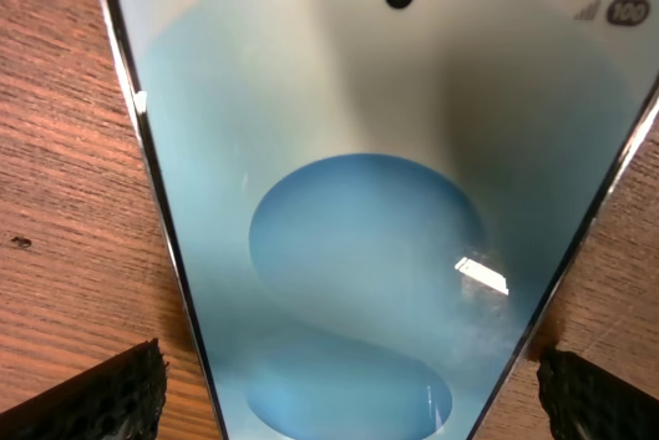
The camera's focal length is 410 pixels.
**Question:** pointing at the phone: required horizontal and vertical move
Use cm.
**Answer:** right 0.6 cm, up 5.6 cm

